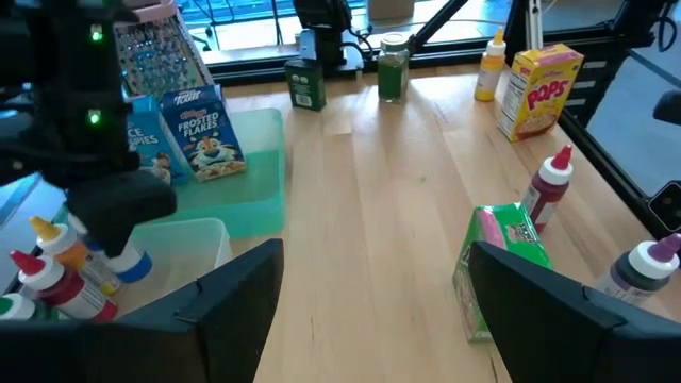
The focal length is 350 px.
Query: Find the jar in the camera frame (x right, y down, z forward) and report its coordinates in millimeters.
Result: (82, -222, 556)
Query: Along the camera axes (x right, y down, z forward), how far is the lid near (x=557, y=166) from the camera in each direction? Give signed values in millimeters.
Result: (213, -28, 341)
